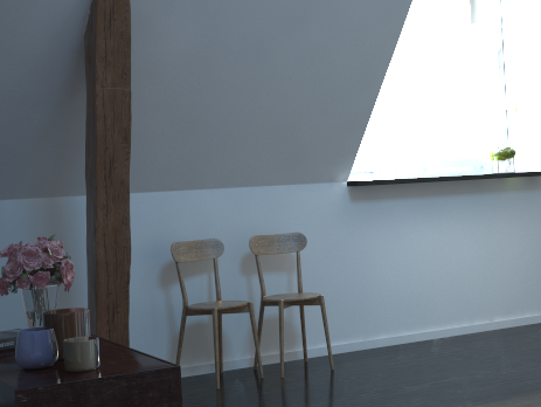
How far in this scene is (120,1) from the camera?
448 cm

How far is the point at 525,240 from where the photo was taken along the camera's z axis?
6366 millimetres

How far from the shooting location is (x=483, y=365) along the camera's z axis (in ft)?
16.8

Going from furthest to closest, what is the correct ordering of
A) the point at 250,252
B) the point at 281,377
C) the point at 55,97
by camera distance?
the point at 250,252 > the point at 281,377 > the point at 55,97

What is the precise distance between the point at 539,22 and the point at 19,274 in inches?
166

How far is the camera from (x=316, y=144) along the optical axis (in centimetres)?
554

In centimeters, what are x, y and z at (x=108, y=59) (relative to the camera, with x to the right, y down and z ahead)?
(-68, -62, 450)

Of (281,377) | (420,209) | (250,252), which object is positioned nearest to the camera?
(281,377)

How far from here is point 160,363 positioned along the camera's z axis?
287 cm

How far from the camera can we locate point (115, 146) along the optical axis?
4575 millimetres

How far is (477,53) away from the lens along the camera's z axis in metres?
22.4

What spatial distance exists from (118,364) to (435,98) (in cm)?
1991

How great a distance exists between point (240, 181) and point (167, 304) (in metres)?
0.74

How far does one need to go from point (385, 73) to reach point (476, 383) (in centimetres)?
168

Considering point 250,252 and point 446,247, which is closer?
point 250,252

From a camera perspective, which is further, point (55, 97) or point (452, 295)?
point (452, 295)

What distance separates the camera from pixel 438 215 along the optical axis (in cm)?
609

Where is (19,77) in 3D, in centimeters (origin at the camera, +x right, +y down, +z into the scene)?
(-108, -55, 463)

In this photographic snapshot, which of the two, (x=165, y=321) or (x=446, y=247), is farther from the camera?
(x=446, y=247)

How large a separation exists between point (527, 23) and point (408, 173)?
1.30 metres

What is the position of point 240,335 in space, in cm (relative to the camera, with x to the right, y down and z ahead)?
(-15, 69, 555)

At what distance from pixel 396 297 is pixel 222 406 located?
1.67 metres

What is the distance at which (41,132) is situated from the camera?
191 inches
